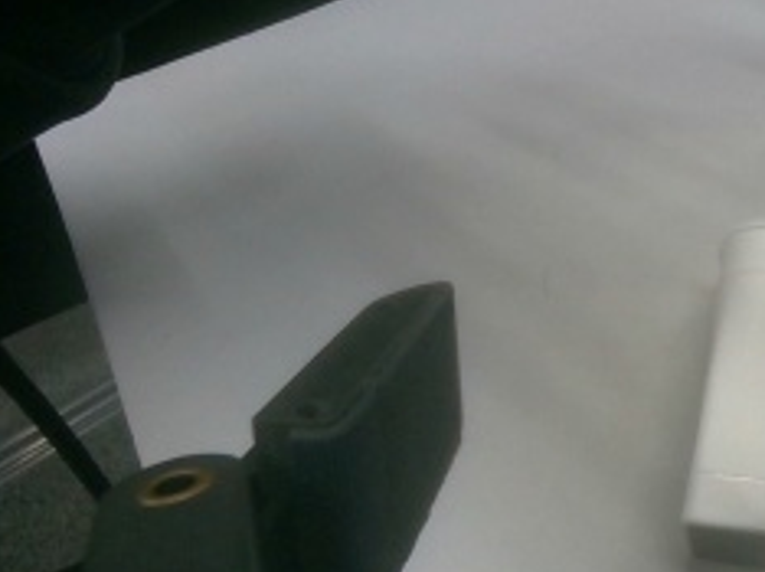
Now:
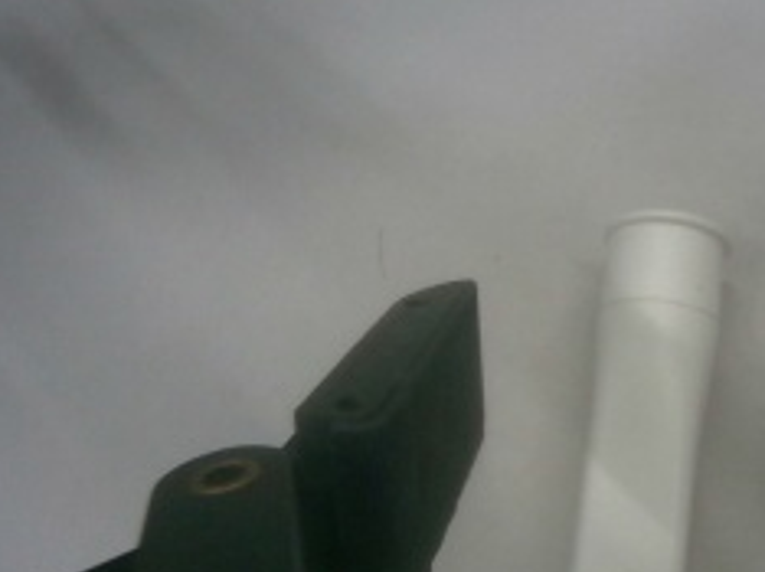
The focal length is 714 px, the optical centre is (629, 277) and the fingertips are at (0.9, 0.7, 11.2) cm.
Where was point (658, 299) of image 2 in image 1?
out of view
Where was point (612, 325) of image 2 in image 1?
[731, 292]
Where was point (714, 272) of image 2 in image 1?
out of view
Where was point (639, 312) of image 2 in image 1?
[753, 280]
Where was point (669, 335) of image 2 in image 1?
out of view
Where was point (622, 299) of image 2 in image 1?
[740, 272]
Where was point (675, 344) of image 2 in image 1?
out of view
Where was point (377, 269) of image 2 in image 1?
[542, 291]
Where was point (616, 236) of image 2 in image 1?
[731, 241]
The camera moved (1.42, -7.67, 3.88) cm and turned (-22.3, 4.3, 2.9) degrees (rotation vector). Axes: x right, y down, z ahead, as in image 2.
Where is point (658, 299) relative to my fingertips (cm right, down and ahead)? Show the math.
Same point in image 1: out of view, so can't triangulate
Depth ~ 13.3 cm
Right of the camera = (x - centre x) * depth / focal length = (658 - 629) * 13.3 / 714 = 0.5 cm
Down from the camera = (y - centre y) * depth / focal length = (299 - 277) * 13.3 / 714 = 0.4 cm
From the fingertips = (right, down, depth) - fingertips = (0.5, 0.4, 13.3) - (0.9, 0.7, 11.2) = (-0.4, -0.3, 2.1) cm
Between the fingers? no
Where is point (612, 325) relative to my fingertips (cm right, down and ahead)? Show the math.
Same point in image 1: (731, 292)
Lens distortion: small
Corrected for the turn = (731, 292) rotated by (22.3, -4.3, -2.9) degrees = (675, -2)
Disparity in y = -2 - 325 = -327 px
Pixels from centre = -2 - 277 = -279 px
Depth = (focal length * move down - pixels from centre * move ahead) / disparity = (714 * (-7.67) - (-279) * 3.88) / (-327) = (-5476.38 - (-1082.52)) / (-327) = -4393.86 / (-327) = 13.4 cm
Right of the camera = (x - centre x) * depth / focal length = (612 - 629) * 13.4 / 714 = -0.3 cm
Down from the camera = (y - centre y) * depth / focal length = (325 - 277) * 13.4 / 714 = 0.9 cm
From the fingertips = (right, down, depth) - fingertips = (-0.3, 0.9, 13.4) - (0.9, 0.7, 11.2) = (-1.2, 0.2, 2.2) cm
Between the fingers? no
